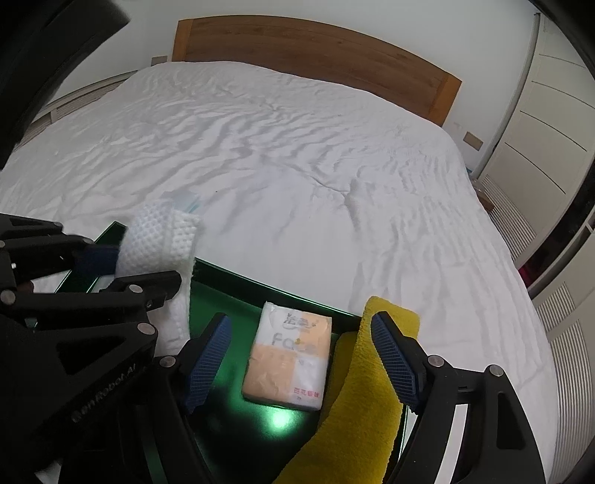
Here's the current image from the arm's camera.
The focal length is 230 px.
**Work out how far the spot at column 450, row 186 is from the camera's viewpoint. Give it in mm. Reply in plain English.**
584 mm from the camera.

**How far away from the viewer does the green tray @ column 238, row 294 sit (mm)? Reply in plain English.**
About 197 mm.

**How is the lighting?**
Soft indoor light, slightly dim

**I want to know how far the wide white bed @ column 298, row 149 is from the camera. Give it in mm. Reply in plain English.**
Estimated at 441 mm.

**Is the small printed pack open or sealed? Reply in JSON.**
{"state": "sealed"}

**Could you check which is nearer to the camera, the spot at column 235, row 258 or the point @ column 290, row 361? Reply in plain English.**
The closer one is the point @ column 290, row 361.

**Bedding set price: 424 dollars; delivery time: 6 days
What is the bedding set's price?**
The bedding set costs 424 dollars.

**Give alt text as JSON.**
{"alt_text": "Black robot grippers over a green tray holding a small printed pack and a yellow cloth, on a bed with white bedding"}

